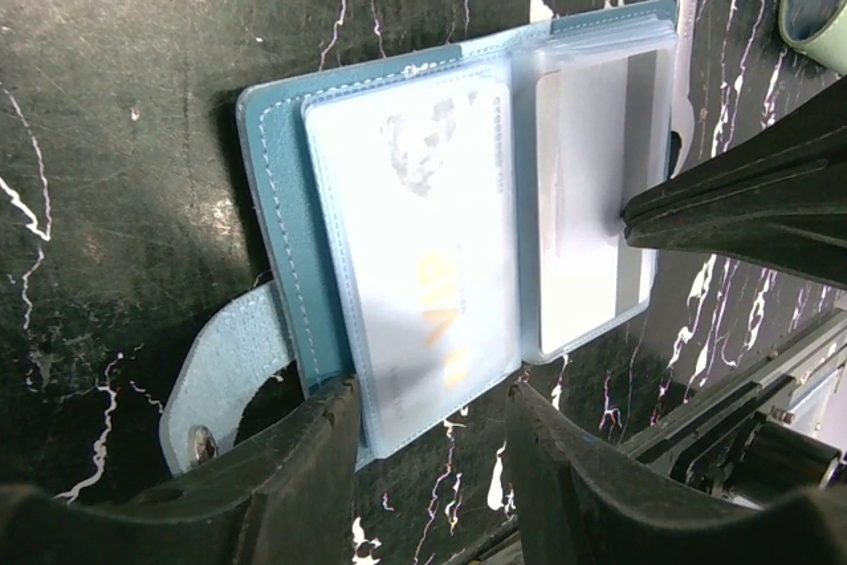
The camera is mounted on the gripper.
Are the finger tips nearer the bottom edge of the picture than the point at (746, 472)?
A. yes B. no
B
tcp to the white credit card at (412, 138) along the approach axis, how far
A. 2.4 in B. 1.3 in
B
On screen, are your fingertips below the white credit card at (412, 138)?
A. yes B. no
A
